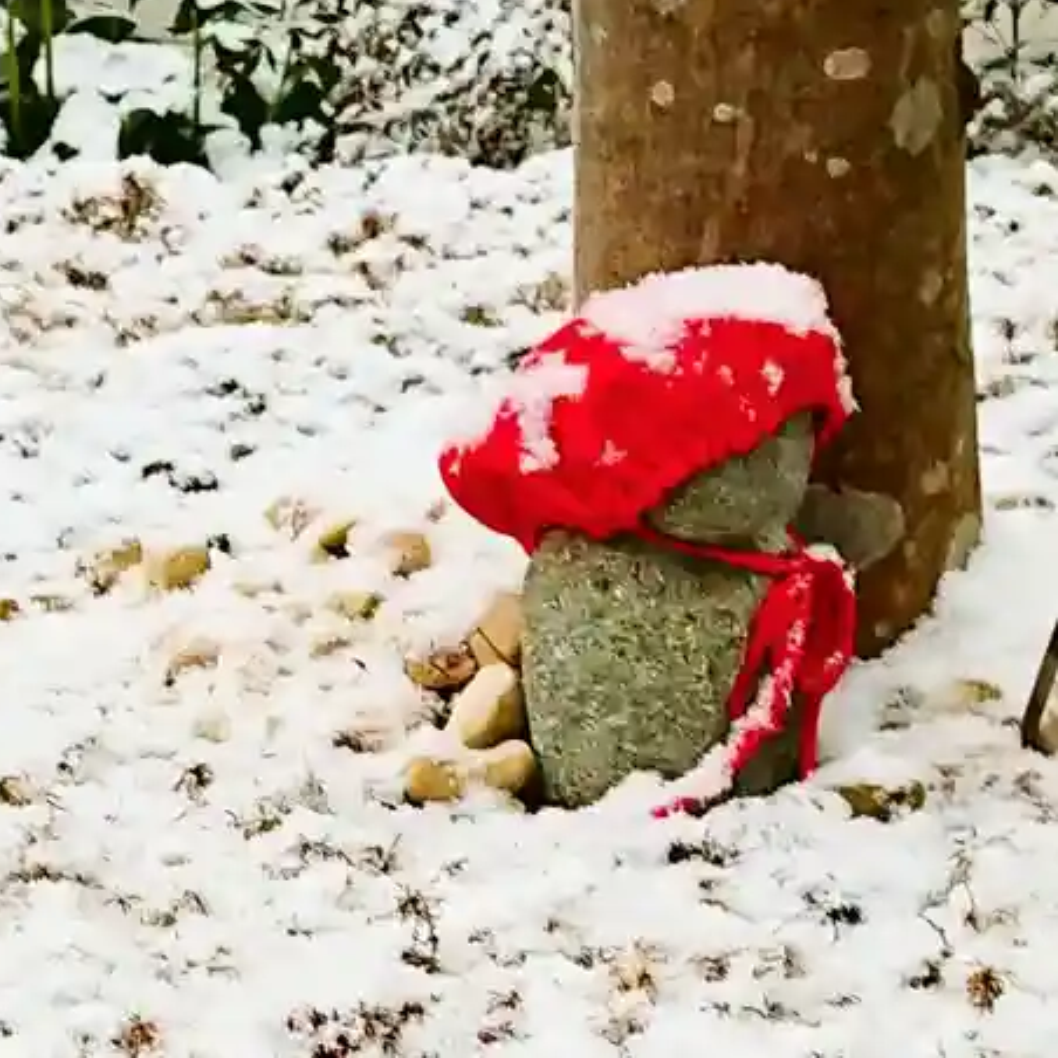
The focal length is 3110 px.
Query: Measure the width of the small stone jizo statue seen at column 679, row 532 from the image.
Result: 0.9 ft
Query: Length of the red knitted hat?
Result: 0.8 ft
